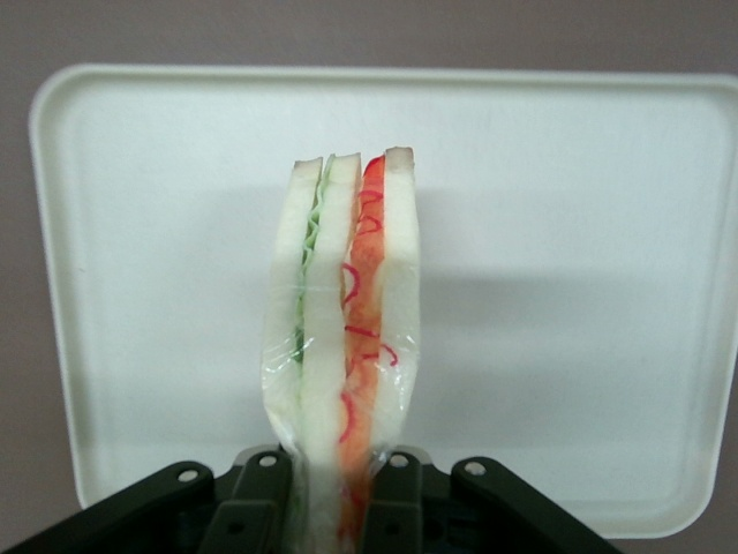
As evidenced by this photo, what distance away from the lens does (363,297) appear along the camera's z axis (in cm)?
12.9

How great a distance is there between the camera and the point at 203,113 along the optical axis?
234 mm

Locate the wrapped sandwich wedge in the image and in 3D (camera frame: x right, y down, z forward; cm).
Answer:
[345, 335], at (-0.7, 1.5, 12.5)

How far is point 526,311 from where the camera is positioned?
25.6 centimetres

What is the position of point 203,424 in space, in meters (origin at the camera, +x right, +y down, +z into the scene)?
(-0.102, 0.085, 0.268)

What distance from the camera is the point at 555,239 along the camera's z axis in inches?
9.79

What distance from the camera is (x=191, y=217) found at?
244 millimetres

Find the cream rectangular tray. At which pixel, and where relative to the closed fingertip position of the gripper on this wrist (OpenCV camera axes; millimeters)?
(601,231), offset (140, -81, 85)

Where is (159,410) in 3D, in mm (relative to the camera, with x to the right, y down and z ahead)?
(-127, 76, 266)

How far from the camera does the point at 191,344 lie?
259mm

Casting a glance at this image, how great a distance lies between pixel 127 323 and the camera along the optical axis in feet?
0.837

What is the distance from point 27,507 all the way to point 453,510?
30.2 cm

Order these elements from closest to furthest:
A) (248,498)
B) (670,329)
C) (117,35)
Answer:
(248,498) → (117,35) → (670,329)

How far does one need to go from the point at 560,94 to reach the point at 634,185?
0.065 m

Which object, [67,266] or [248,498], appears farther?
[67,266]

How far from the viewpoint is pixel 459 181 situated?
24.2 cm

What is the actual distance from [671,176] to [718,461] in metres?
0.180

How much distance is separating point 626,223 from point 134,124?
0.272 m
